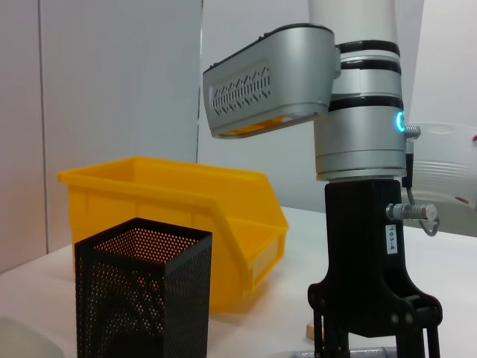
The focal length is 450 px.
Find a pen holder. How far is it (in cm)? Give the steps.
Location: (141, 298)
Edges: (75, 288), (209, 288)
Size in pixels = 209 - 75 = 134 px
True size ~ 9.6 cm
Depth = focal length * true size / size in pixels = 450 * 9.6 / 134 = 32.2 cm
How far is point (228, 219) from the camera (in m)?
0.545
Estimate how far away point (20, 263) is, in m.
0.534
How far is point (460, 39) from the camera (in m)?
2.105
